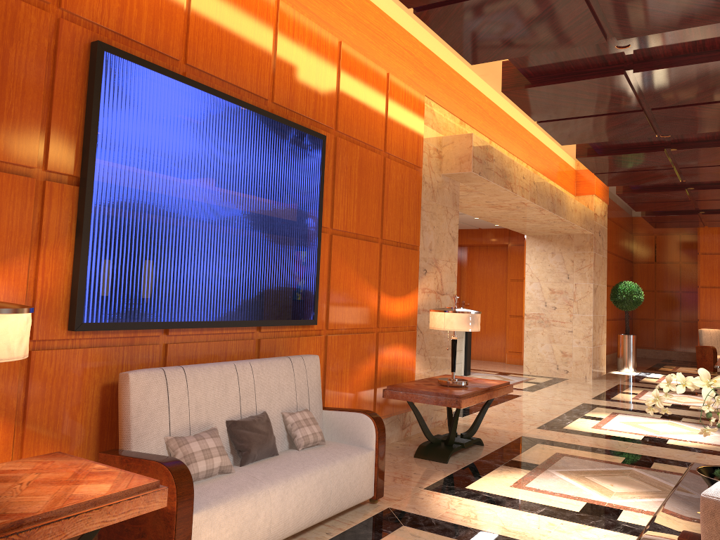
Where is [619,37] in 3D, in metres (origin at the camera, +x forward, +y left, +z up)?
(4.45, -1.85, 1.48)

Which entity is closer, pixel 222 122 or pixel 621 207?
pixel 222 122

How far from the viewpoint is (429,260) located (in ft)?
21.6

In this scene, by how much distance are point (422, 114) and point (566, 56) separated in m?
1.67

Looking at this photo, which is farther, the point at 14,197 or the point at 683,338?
the point at 683,338

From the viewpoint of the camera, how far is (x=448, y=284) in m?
7.00

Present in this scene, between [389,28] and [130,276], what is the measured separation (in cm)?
369

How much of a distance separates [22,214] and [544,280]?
10768 millimetres

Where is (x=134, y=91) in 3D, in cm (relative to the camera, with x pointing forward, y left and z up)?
(332, 120, 82)

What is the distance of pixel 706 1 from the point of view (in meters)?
3.88

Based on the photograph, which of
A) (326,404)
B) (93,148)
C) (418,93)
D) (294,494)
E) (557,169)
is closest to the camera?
(93,148)

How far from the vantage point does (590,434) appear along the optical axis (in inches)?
261

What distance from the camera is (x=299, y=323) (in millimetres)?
4502

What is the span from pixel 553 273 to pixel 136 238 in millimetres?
10179

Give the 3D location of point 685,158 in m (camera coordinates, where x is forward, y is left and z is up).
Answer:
(7.91, -4.14, 1.10)

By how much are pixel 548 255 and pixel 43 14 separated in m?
10.7

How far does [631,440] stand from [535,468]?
1.85 meters

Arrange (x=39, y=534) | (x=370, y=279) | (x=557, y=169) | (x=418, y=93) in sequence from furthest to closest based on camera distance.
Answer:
1. (x=557, y=169)
2. (x=418, y=93)
3. (x=370, y=279)
4. (x=39, y=534)

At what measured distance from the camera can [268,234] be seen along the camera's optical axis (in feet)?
13.9

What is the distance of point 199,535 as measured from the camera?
9.13ft

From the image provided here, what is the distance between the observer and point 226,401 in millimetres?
3534

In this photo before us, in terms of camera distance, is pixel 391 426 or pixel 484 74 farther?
pixel 484 74

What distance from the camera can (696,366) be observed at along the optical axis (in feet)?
50.3
